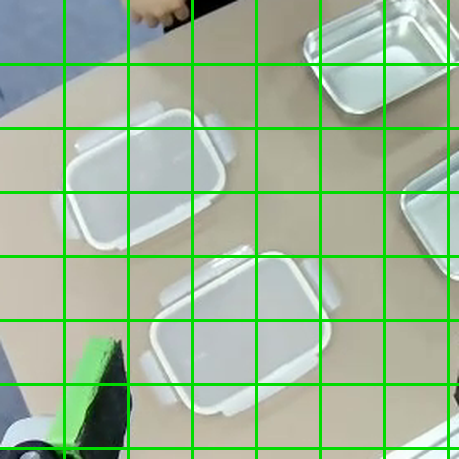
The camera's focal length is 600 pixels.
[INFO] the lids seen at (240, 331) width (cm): 16.6
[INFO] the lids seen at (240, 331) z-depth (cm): 66.2
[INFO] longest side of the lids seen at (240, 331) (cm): 23.8
